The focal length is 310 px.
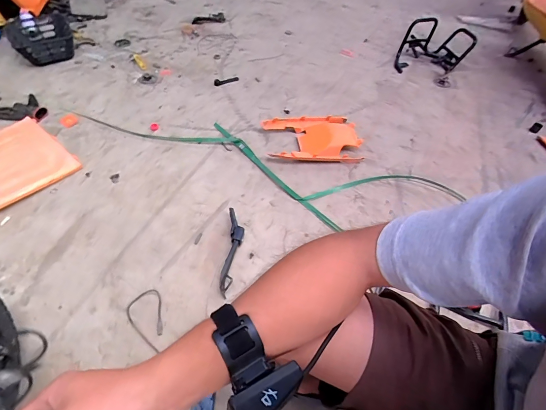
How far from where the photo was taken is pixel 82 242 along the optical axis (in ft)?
2.927

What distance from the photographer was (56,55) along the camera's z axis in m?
1.478

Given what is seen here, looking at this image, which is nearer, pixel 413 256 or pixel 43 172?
pixel 413 256

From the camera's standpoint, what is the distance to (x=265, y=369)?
0.270 meters

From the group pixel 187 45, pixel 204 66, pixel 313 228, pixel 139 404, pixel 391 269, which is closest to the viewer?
pixel 139 404

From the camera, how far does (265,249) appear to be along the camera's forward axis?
2.988 feet

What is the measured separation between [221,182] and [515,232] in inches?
35.52

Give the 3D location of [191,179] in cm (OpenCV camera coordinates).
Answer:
(-28.1, -8.9, 105.8)

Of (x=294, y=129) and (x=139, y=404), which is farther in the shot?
(x=294, y=129)

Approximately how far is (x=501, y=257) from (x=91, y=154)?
1224 mm

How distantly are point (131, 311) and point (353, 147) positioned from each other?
0.935m

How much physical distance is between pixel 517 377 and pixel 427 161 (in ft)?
3.217

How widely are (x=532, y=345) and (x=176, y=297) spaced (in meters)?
0.701

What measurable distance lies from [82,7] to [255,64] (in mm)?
1071

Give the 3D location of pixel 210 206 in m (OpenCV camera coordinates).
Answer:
(-0.204, 0.004, 0.996)

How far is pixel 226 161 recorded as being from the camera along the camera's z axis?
3.718 ft

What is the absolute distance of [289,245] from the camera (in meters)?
0.917

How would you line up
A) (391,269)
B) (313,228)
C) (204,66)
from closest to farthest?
(391,269) → (313,228) → (204,66)

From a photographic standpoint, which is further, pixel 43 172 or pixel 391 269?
pixel 43 172

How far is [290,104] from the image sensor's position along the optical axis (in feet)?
4.608

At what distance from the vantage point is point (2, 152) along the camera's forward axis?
971mm

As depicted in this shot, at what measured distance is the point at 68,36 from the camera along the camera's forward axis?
1.510 meters

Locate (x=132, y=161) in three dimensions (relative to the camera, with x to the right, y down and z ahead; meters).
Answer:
(-0.501, -0.155, 1.094)
